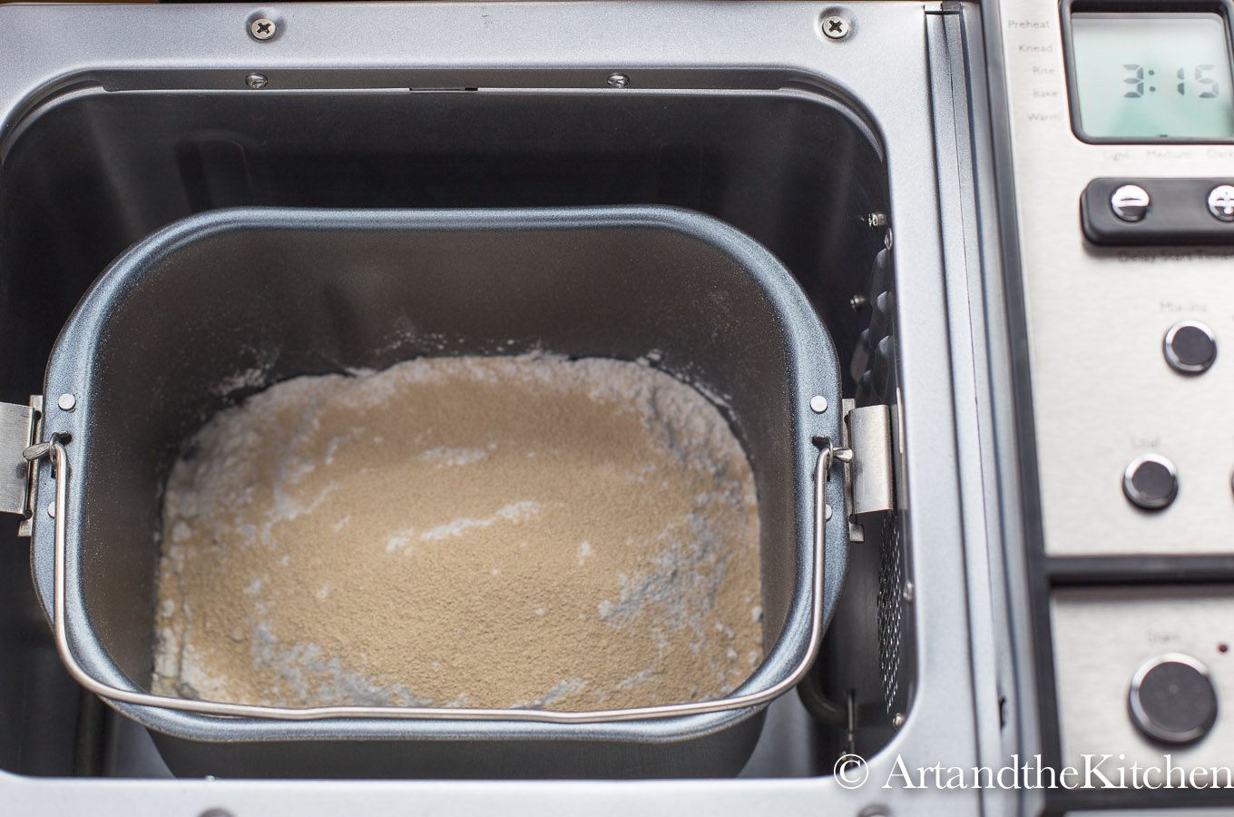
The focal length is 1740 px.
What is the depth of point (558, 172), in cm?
48.0
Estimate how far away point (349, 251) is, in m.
0.470
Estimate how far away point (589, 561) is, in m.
0.486
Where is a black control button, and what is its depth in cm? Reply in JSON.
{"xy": [1172, 699], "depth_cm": 37.7}
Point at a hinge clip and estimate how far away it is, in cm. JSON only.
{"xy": [866, 463], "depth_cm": 41.9}
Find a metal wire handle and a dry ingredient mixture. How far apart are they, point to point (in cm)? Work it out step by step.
Metal wire handle: at (434, 714), depth ≈ 39.0 cm
Dry ingredient mixture: at (465, 543), depth ≈ 48.9 cm
Gap in the image plane ≈ 3.1 cm
Depth gap = 48.9 − 39.0 = 9.9 cm
Straight-line distance = √(gap in the image plane² + depth gap²) = √(3.1² + 9.9²) = 10.4 cm
